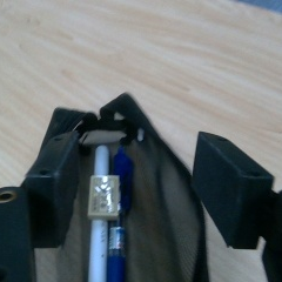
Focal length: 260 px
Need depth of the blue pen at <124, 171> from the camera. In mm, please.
220 mm
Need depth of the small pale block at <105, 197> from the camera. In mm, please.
200 mm
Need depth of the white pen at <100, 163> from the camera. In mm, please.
224 mm
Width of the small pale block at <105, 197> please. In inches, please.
0.9 in
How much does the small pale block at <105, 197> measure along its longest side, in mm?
35 mm
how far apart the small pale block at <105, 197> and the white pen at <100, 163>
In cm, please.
3.5 cm
